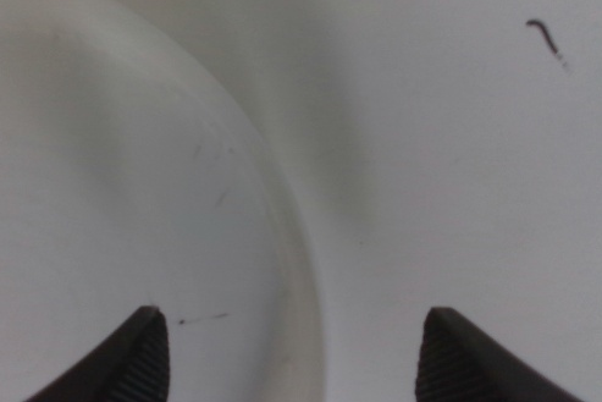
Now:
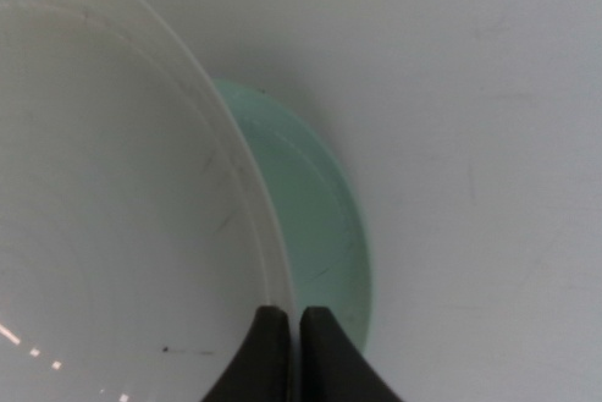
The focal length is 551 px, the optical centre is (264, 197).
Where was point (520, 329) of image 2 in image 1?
out of view
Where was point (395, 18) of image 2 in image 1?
out of view
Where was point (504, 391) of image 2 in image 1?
out of view
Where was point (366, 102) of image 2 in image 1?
out of view
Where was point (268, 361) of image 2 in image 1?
on the gripper
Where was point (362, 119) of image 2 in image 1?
out of view
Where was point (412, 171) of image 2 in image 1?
out of view
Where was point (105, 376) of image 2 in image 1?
out of view
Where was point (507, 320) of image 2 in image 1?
out of view
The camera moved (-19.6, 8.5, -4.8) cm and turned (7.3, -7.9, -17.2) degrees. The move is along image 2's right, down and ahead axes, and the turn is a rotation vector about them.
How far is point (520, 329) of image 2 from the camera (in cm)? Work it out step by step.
In image 1: out of view, so can't triangulate
Depth by eye ≈ 22.6 cm
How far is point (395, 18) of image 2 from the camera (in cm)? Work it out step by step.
In image 1: out of view, so can't triangulate
Depth by eye ≈ 24.7 cm
